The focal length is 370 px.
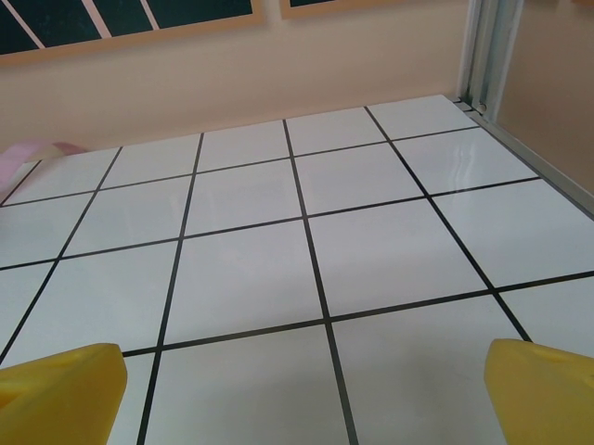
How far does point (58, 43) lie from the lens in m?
0.400

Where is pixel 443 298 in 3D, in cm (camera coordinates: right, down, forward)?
(8.7, 4.3, 21.6)

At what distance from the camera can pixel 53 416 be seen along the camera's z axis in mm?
69

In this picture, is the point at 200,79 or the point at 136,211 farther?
the point at 200,79

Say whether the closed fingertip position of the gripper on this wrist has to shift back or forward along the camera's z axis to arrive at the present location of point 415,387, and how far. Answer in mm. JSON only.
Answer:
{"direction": "forward", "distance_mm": 85}

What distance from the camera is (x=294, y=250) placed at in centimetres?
26.5

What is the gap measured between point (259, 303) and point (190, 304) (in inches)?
1.80

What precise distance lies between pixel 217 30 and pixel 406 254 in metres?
0.332

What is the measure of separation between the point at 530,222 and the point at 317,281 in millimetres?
158

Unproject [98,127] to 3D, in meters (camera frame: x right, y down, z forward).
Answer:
(-0.248, -0.124, 0.455)

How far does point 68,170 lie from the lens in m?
0.413

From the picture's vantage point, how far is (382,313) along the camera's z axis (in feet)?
0.703

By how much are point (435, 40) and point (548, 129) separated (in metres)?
0.175

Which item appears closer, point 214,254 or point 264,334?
point 264,334

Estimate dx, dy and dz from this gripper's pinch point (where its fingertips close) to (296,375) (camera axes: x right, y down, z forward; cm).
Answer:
(-0.2, 4.3, 9.8)

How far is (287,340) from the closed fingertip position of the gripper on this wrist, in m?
0.119

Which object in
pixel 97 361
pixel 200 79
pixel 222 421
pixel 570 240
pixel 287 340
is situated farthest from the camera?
pixel 200 79

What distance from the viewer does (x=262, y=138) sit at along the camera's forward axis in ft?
1.354

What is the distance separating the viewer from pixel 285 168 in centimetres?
35.6

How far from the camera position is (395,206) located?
0.290 metres

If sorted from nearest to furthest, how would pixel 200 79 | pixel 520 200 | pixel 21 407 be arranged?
pixel 21 407, pixel 520 200, pixel 200 79

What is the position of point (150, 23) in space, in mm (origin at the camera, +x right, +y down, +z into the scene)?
(-160, -223, 399)

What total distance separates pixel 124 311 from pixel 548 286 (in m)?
0.264

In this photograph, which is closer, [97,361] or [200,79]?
[97,361]

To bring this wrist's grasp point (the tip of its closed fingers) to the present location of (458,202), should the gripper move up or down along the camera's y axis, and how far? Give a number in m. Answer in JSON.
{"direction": "up", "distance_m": 0.053}

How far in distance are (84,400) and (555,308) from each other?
22.7 centimetres

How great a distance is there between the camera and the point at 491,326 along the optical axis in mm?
199
